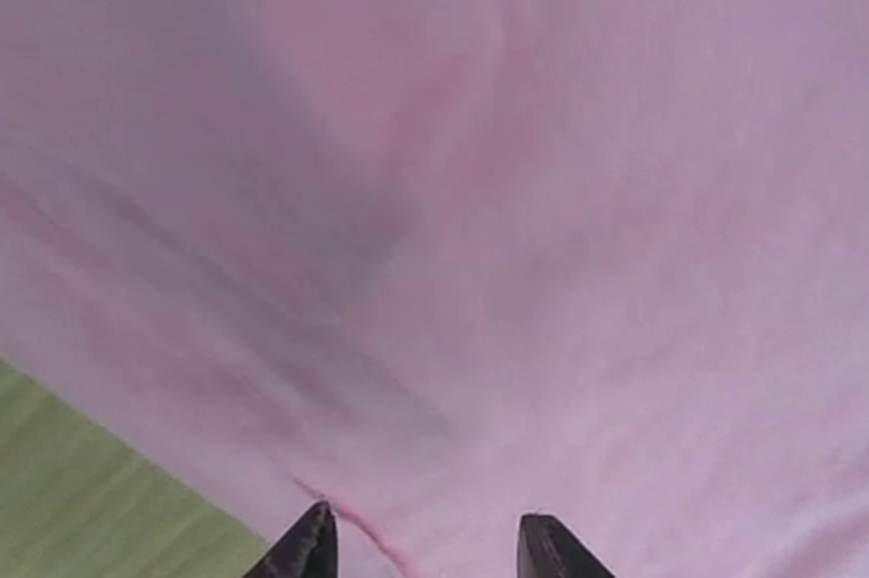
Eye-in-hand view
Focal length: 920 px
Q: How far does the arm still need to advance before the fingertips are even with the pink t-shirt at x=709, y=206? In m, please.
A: 0.036
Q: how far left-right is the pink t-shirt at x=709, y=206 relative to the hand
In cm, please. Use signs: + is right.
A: 4.4
